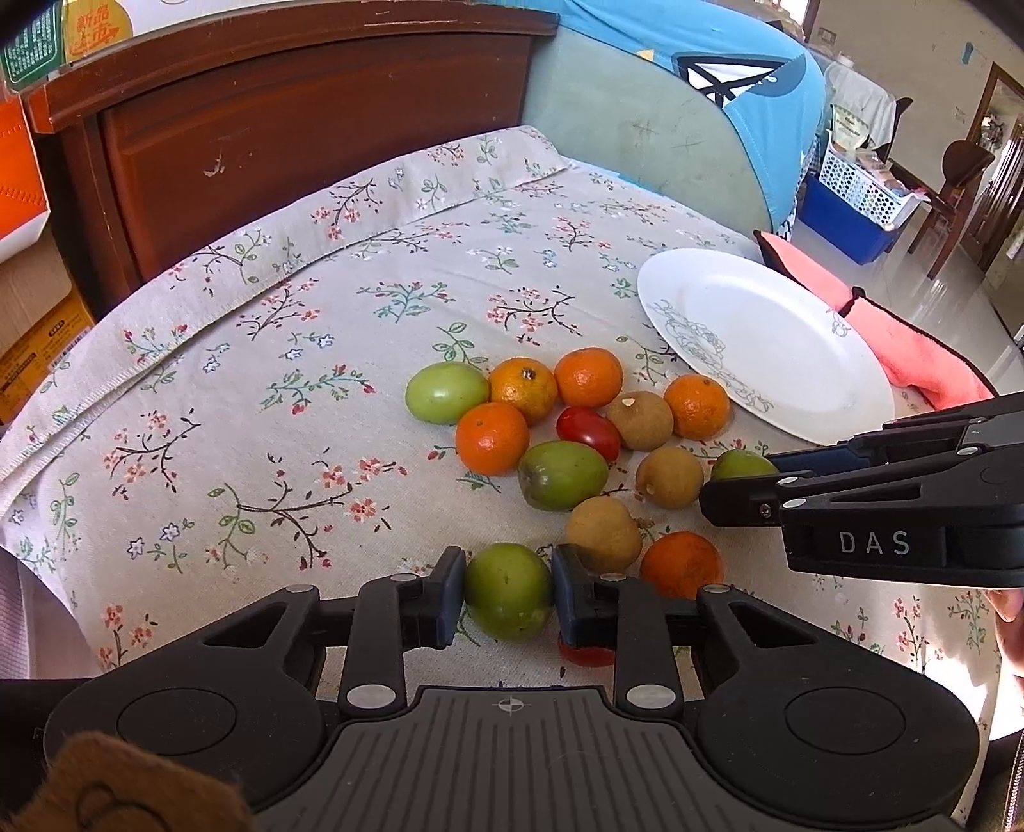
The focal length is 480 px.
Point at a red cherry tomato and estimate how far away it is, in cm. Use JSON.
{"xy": [584, 425], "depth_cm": 20.5}
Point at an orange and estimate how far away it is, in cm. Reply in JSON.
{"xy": [492, 434], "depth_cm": 18.8}
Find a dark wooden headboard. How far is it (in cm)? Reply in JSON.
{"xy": [190, 131], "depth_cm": 18.5}
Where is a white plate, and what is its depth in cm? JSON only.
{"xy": [787, 359], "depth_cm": 28.6}
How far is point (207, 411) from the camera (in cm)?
20.0
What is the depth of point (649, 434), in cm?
20.6
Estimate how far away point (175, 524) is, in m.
0.16
